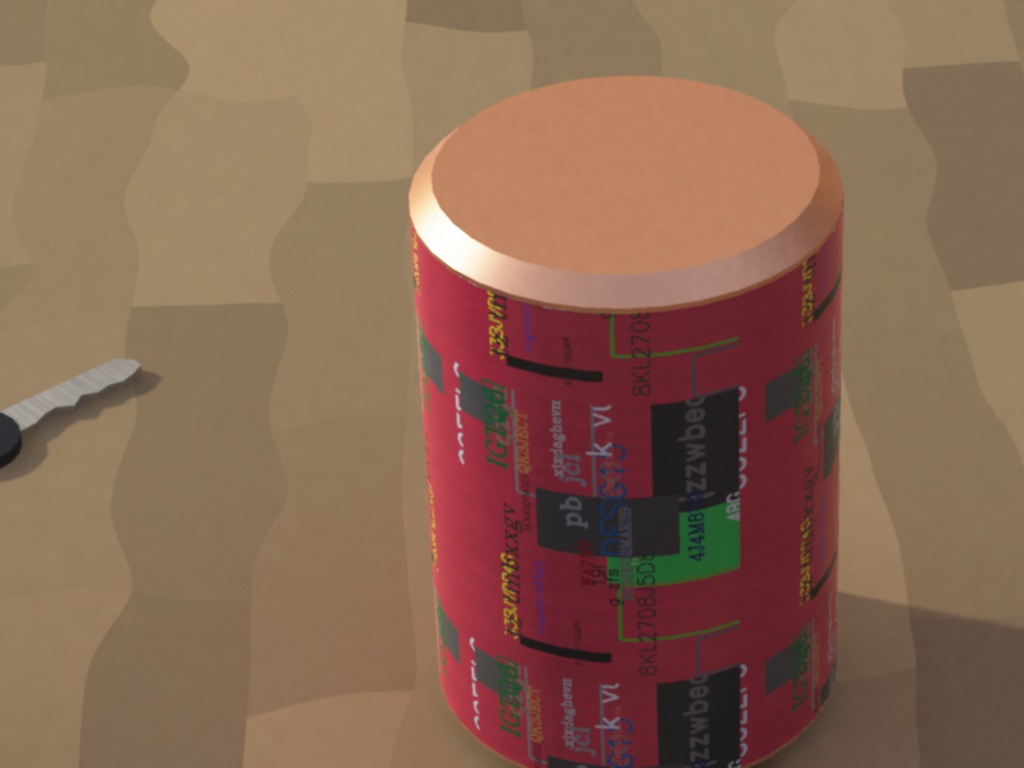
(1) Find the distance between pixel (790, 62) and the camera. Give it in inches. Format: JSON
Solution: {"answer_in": 33.7}
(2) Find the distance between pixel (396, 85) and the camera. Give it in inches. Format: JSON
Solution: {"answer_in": 33.7}
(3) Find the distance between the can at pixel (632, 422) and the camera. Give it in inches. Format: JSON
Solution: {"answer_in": 23.1}
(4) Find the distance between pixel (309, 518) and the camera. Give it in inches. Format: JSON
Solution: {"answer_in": 27.9}
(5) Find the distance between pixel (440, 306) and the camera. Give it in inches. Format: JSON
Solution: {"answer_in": 23.4}
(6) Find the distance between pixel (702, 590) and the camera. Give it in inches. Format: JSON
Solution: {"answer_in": 23.9}
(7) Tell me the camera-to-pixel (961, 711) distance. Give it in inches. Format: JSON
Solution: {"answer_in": 25.6}
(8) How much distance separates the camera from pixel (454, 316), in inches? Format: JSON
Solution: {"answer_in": 23.3}
